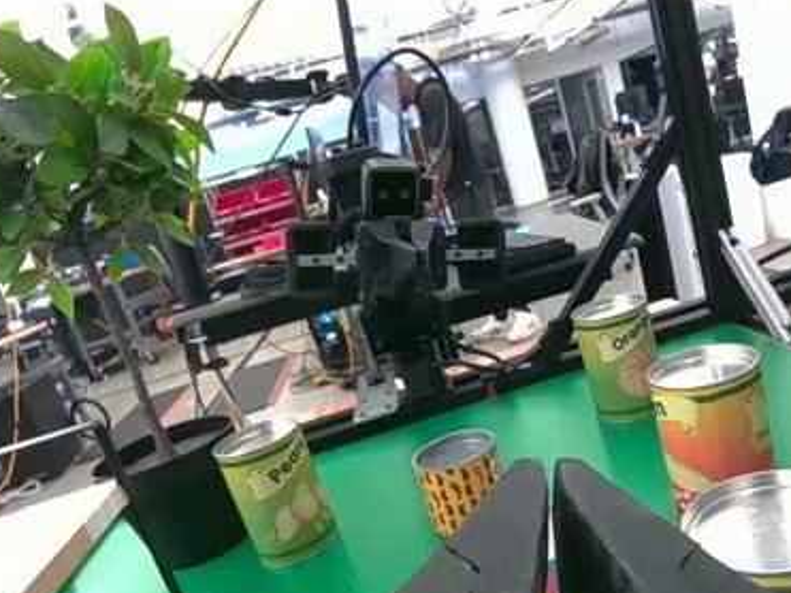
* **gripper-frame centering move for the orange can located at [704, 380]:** right by 12 cm / down by 9 cm
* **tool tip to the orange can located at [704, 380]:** 32 cm
